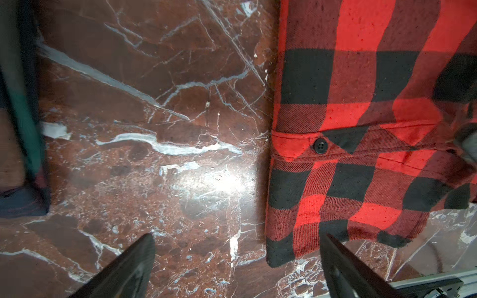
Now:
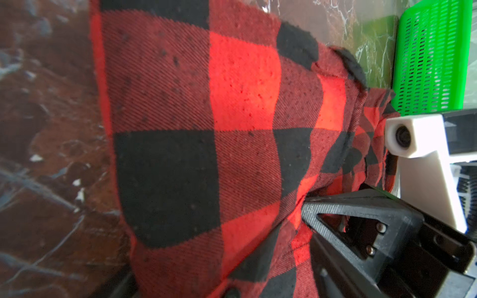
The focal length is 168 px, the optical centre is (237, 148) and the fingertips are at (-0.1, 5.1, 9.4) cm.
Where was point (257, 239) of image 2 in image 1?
[348, 121]
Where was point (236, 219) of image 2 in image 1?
[337, 104]
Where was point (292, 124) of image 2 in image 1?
[397, 46]
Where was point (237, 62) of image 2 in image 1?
[361, 1]
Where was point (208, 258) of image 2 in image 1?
[316, 116]
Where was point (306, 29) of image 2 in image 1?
out of view
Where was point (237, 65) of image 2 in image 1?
[360, 3]
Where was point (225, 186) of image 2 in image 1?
[334, 83]
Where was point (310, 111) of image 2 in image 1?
[418, 35]
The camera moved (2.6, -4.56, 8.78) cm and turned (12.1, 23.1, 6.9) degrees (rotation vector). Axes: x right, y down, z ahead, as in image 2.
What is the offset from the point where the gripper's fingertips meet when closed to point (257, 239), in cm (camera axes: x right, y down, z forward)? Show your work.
Match in image 1: (348, 121)
Lens distortion: small, but non-square pixels can throw off triangulation
Depth by eye ~ 9.3 cm
Right of the camera ~ 1.1 cm
Down from the camera ~ 4.7 cm
Offset = (right, down, depth) - fingertips = (1.1, 4.7, 9.3) - (-0.1, 5.1, 9.4) = (1.2, -0.4, -0.1) cm
Would closing now pinch that exact spot? yes
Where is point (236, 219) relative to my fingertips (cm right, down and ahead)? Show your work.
Match in image 1: (337, 104)
Lens distortion: small, but non-square pixels can throw off triangulation
Depth by eye ~ 8.4 cm
Right of the camera ~ -0.1 cm
Down from the camera ~ 3.3 cm
Offset = (right, down, depth) - fingertips = (-0.1, 3.3, 8.4) - (-0.1, 5.1, 9.4) = (0.0, -1.8, -1.0) cm
Would closing now pinch that exact spot? no
